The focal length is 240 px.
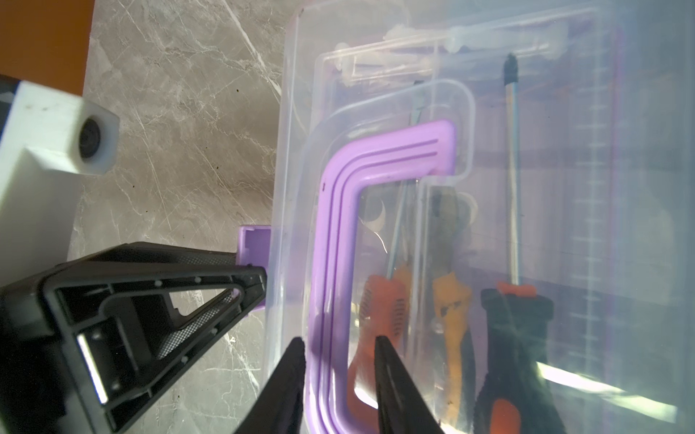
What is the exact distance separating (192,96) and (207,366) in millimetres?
315

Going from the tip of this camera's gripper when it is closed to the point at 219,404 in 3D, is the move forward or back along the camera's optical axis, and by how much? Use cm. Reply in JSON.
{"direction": "forward", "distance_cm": 18.2}

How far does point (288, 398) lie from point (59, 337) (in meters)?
0.092

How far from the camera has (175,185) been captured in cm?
32.3

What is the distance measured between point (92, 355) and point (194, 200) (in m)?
0.239

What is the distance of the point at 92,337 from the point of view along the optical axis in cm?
9.6

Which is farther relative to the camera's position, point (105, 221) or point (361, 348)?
point (105, 221)

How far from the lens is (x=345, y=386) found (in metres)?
0.093

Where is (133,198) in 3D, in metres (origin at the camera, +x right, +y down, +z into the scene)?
(-0.300, -0.017, 0.356)

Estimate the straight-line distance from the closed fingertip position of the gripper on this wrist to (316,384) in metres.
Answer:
0.015

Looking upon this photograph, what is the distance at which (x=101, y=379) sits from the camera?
3.77 inches

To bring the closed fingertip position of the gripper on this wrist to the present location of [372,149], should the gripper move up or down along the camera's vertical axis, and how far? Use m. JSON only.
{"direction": "up", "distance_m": 0.073}

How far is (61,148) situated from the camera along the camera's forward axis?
0.100 metres

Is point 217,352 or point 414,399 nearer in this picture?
point 414,399

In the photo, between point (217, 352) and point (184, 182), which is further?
point (184, 182)

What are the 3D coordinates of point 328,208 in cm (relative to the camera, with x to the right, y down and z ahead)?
(-0.4, -0.1, 10.3)

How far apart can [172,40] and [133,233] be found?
26.1 centimetres

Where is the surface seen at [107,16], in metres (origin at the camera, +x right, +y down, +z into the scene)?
(-0.388, -0.305, 0.408)

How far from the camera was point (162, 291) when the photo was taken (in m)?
0.108

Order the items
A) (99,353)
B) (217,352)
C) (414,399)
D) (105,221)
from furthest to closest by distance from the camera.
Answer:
(105,221), (217,352), (99,353), (414,399)

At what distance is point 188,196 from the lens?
0.313 meters

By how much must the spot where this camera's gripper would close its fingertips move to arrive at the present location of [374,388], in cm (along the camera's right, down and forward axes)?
(1.6, 1.8, 0.5)

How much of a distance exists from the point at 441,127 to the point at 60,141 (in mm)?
151

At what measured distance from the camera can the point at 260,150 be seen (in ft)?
0.895

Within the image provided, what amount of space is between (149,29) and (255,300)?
0.445m

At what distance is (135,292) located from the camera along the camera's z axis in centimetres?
10.4

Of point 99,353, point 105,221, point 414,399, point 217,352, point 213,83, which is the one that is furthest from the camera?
point 105,221
